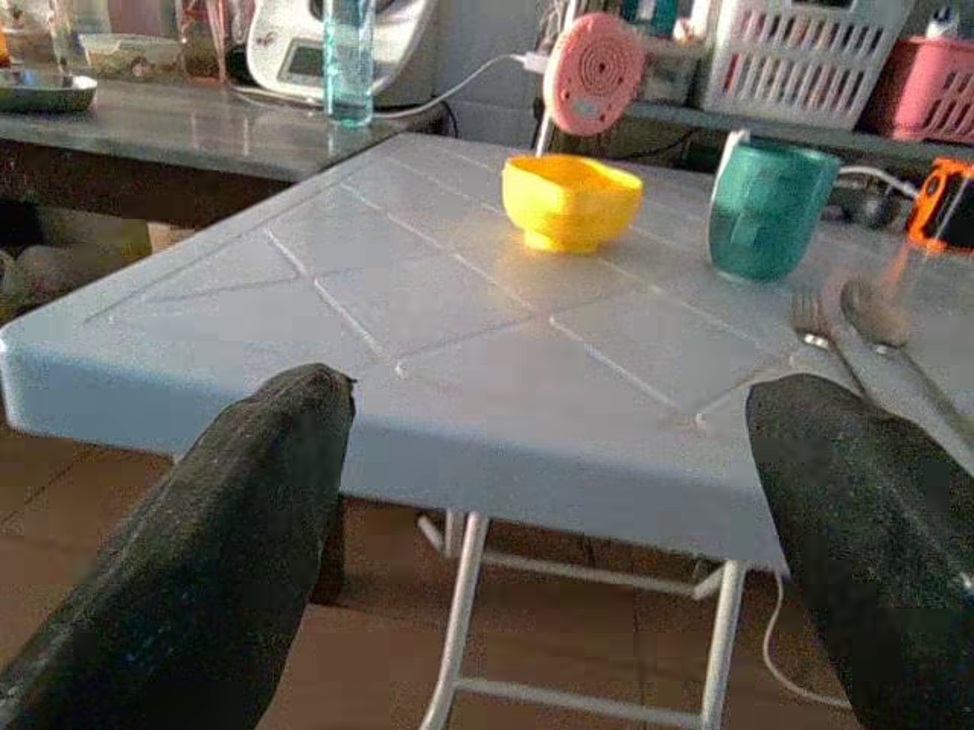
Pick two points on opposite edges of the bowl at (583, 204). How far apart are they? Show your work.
True size ≈ 10.0 cm
Endpoints: (502, 200), (639, 208)
Apparent size = √((639 - 502)² + (208 - 200)²) = 137 px
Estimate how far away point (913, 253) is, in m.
0.62
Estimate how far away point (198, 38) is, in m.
1.09
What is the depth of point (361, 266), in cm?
39.1
